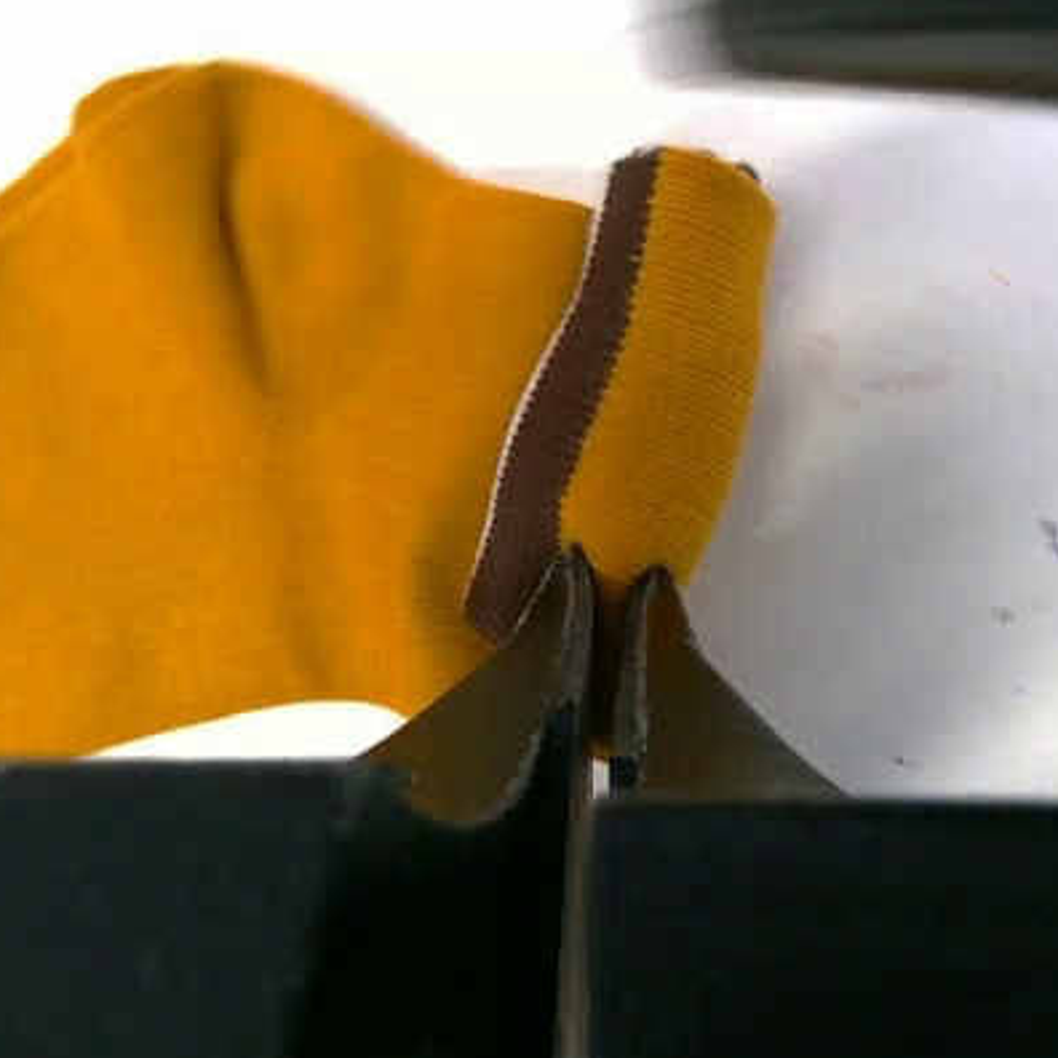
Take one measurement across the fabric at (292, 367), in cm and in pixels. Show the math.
Real size ≈ 9.6 cm
Edge pixels: (292, 78), (292, 698)
Size in the image = 698 - 78 = 620 px
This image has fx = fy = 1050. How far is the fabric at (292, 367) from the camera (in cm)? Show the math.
Depth = focal length · real size / size in the image = 1050 · 9.6 / 620 = 16.3 cm
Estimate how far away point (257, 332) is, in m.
0.160
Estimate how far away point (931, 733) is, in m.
0.182
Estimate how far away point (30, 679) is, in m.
0.155
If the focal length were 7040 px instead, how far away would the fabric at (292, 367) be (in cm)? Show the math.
Depth = focal length · real size / size in the image = 7040 · 9.6 / 620 = 109.0 cm
